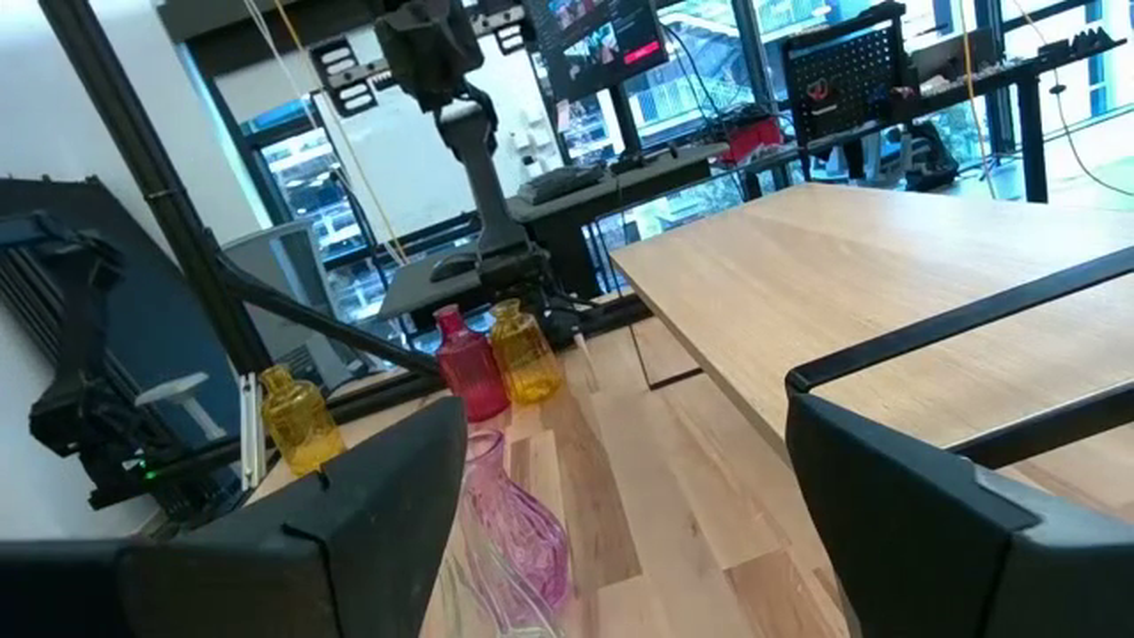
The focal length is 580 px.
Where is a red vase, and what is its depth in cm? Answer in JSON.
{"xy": [470, 371], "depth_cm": 64.6}
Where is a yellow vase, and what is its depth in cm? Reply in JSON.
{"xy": [521, 351], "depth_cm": 63.4}
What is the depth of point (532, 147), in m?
3.43
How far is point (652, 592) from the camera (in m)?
0.33
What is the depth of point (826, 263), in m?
0.32
